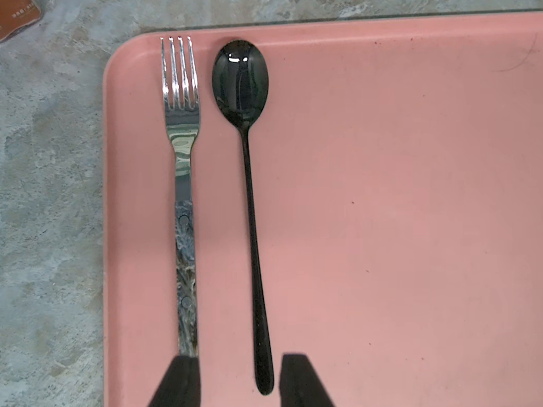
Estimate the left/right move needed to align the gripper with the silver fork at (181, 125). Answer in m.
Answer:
0.041 m left.
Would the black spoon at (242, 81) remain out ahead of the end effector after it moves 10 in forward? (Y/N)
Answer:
N
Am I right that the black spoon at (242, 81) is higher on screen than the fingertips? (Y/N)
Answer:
Y.
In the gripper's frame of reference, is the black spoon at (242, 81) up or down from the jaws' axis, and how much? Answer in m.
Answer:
It's 0.030 m up in the gripper's frame.
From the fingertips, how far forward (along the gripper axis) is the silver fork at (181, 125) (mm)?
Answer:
Around 166 mm to go.
